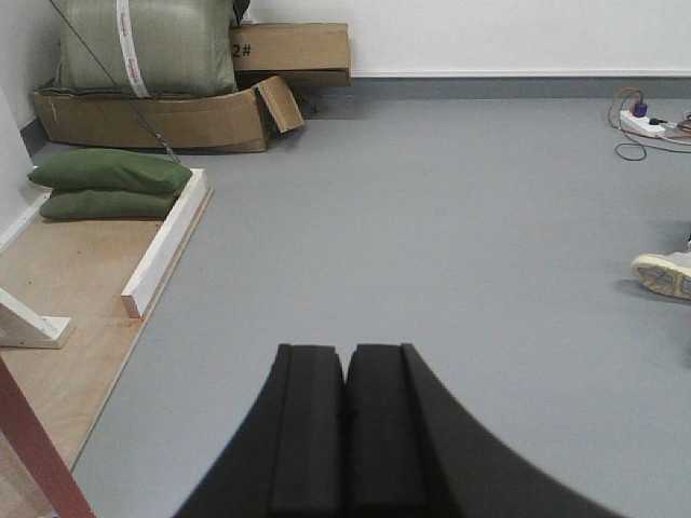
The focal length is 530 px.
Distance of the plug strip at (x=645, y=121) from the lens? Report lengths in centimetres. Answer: 229
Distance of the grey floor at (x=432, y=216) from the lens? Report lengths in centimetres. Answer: 180
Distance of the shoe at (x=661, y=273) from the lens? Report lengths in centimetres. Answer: 141
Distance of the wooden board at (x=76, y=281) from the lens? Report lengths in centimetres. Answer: 155
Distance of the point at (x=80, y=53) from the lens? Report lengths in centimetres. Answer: 196
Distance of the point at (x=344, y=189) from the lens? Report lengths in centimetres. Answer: 195
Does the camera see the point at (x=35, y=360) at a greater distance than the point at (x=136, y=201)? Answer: nope
